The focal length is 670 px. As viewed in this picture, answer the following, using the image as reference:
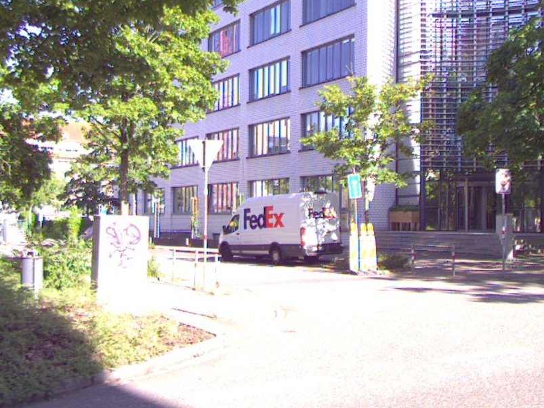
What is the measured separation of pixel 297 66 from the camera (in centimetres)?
3906

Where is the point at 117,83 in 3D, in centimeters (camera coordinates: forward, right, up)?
(1770, -419, 314)

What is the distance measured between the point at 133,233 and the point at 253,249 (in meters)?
20.9

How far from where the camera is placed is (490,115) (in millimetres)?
21508

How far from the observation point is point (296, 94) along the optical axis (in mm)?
39081

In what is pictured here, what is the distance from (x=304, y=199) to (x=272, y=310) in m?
14.8

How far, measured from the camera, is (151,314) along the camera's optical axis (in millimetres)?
8415

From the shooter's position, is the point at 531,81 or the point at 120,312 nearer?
the point at 120,312

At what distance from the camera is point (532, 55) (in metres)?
20.7

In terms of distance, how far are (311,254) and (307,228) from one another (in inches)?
97.6

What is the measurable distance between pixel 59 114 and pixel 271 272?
7.00 metres

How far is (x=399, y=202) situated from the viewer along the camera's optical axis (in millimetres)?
34237

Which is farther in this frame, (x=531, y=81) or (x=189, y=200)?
(x=189, y=200)

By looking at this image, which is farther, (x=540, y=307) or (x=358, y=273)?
(x=358, y=273)

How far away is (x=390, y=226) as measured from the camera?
3225 centimetres

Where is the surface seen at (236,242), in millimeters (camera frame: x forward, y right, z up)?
(28618, -1587, -1596)

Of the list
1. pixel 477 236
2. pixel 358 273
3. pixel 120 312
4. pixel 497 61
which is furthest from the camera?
pixel 477 236

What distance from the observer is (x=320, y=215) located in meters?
25.9

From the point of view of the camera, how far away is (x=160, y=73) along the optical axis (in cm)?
1657

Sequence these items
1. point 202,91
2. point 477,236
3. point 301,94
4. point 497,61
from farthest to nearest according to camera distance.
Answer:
point 301,94
point 477,236
point 497,61
point 202,91

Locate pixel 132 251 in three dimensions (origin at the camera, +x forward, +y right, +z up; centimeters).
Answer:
(963, -206, -66)

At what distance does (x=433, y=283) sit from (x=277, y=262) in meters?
8.51

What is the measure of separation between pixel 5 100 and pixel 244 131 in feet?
69.4
